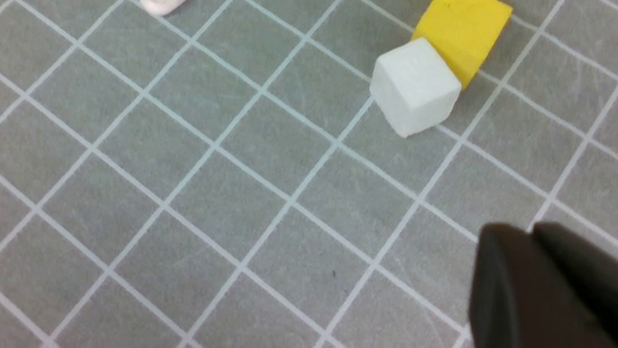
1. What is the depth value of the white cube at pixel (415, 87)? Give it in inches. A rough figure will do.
The white cube at pixel (415, 87) has a depth from the camera of 13 inches.
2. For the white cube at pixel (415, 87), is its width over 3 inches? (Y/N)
N
